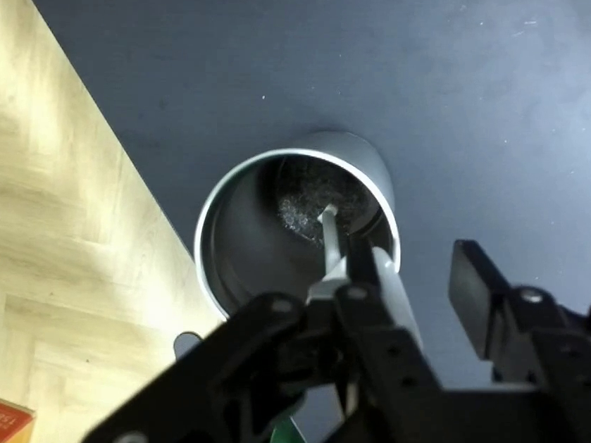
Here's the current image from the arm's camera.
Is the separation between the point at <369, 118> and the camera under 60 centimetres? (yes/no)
yes
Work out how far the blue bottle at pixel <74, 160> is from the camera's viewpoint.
not in frame
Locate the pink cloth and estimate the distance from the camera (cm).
no pink cloth in view
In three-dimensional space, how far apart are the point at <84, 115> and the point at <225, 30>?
92.3 centimetres
